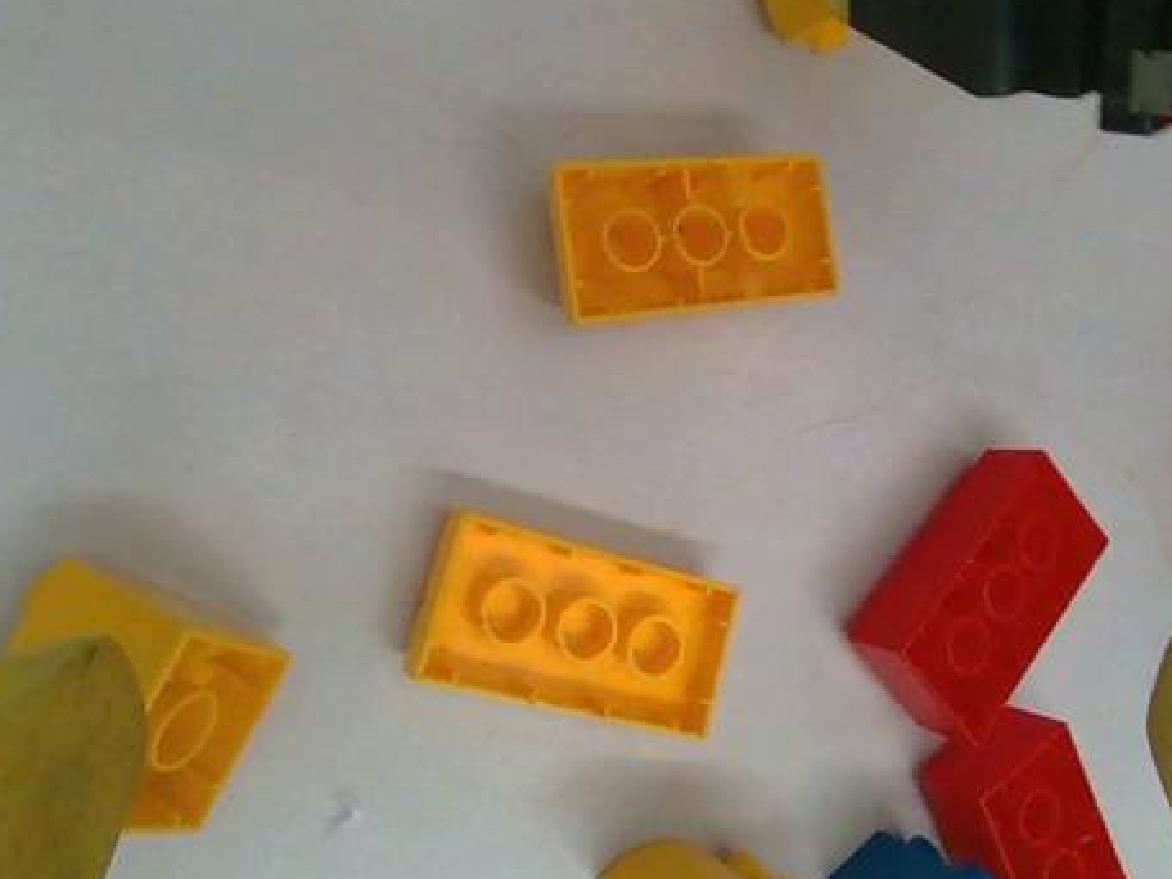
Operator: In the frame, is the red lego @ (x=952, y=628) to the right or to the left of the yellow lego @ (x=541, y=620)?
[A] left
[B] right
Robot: B
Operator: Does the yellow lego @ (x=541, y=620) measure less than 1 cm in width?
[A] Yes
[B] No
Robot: B
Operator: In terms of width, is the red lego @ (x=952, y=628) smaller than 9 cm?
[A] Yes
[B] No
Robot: A
